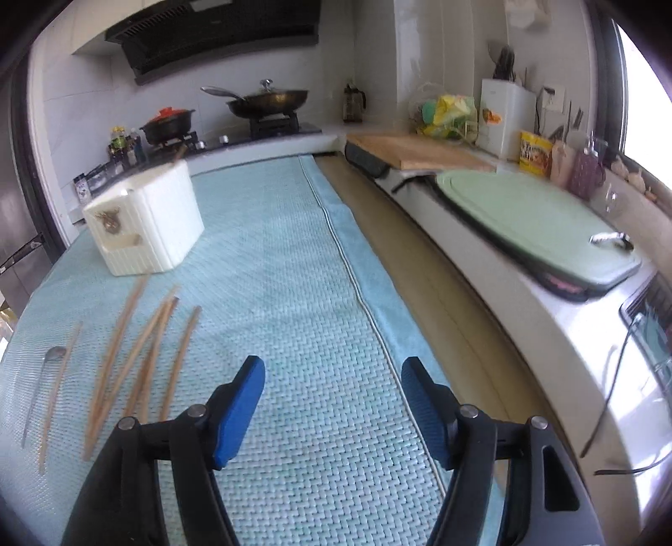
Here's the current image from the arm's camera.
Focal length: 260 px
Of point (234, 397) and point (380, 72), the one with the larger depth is point (380, 72).
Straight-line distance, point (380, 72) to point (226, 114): 75.6 centimetres.
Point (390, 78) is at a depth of 67.0 centimetres.
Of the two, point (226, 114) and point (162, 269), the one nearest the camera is point (162, 269).
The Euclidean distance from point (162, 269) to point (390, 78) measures 92.3 centimetres.
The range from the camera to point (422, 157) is 38.3 centimetres.
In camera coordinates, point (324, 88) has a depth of 99.4 centimetres.
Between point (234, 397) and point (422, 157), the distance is 44.4 centimetres.
